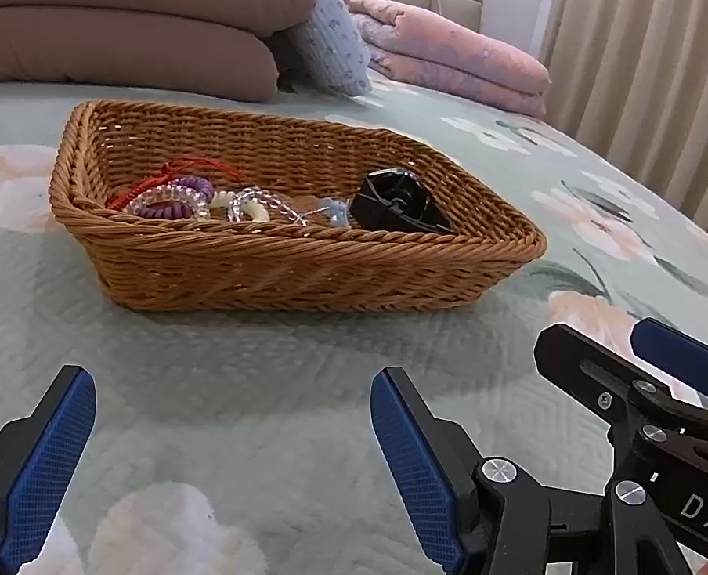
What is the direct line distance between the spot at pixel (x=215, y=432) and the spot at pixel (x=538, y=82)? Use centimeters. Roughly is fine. 157
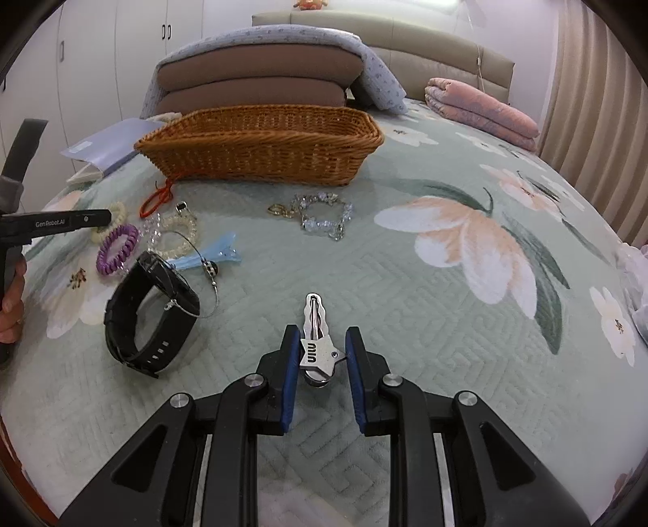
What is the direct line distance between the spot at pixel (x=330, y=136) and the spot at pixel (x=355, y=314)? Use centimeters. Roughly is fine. 16
